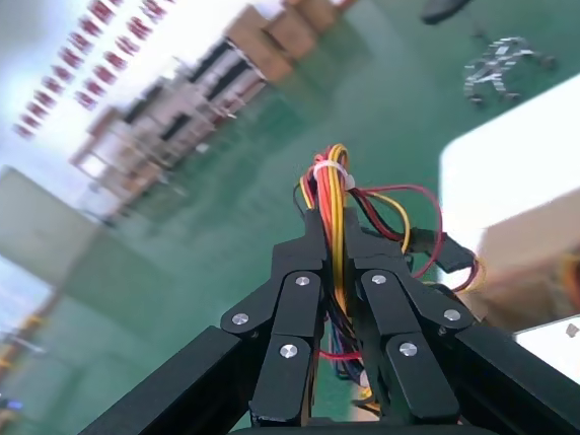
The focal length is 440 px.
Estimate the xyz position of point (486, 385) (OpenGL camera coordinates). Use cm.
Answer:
(4.2, -3.6, -9.3)

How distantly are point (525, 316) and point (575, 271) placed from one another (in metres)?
0.09

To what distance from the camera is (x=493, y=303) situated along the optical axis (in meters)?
0.41

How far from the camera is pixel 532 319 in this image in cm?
41.0

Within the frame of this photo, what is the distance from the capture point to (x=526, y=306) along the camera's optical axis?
1.321 ft

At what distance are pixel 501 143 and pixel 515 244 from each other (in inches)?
22.91

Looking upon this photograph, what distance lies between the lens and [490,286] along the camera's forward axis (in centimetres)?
40.8

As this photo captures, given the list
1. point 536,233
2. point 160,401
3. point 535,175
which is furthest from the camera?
point 535,175

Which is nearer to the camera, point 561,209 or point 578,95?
point 561,209

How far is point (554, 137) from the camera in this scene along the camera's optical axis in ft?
2.67

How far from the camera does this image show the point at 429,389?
8.2 cm

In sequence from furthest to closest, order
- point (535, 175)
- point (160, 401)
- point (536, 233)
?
1. point (535, 175)
2. point (536, 233)
3. point (160, 401)

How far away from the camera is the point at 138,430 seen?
0.08 metres

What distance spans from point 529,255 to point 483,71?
2.00 meters

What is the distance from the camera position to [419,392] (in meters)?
0.08

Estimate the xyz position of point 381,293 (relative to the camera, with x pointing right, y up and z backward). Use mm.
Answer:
(24, -20, -114)

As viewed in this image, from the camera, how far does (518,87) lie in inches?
76.61

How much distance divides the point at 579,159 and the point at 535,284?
47.8 cm

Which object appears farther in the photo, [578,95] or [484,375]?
[578,95]

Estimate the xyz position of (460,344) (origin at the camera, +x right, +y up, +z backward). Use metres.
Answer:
(0.039, -0.029, -0.098)

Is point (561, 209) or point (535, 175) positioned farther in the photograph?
point (535, 175)

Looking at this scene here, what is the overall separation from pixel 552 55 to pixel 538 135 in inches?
55.61

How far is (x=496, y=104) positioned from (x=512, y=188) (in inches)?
57.29
